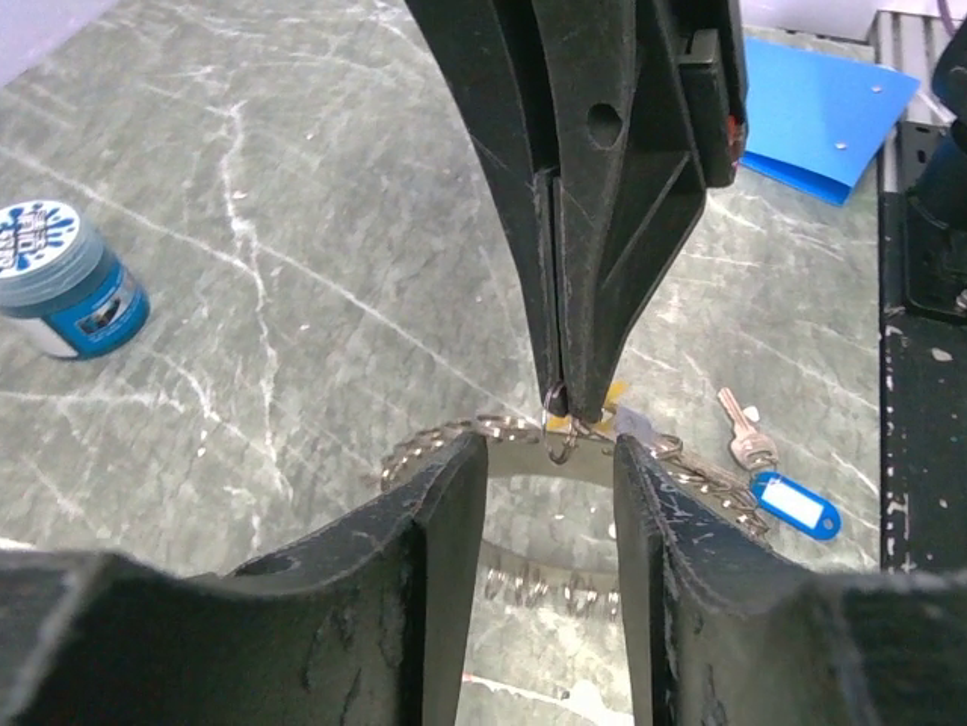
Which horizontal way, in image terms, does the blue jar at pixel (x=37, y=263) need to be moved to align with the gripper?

Right.

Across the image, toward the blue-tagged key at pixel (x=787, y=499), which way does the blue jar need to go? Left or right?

Right.

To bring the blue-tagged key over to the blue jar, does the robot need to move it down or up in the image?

Up.

